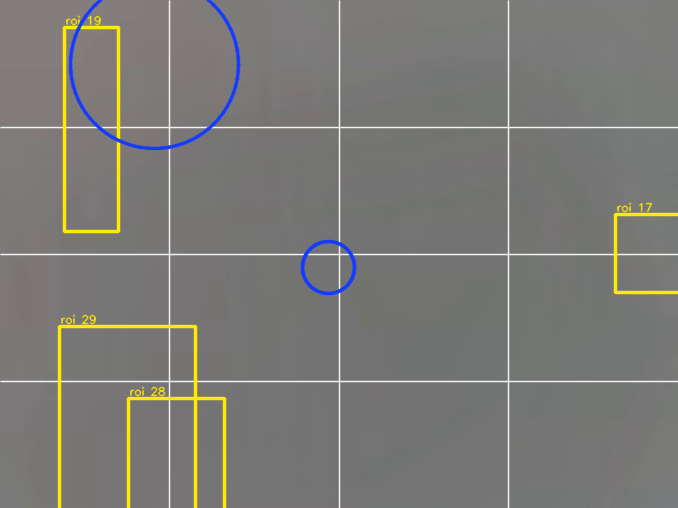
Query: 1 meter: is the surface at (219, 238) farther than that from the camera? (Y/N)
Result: N
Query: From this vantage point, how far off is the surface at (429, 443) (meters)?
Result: 0.522
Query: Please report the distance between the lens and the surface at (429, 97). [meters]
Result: 0.484
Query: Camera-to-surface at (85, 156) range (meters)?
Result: 0.417
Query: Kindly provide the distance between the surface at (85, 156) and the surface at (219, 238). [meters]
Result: 0.051
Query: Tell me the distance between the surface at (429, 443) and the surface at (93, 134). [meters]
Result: 0.176
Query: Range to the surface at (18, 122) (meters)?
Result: 0.402
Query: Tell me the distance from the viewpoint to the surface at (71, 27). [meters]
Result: 0.405
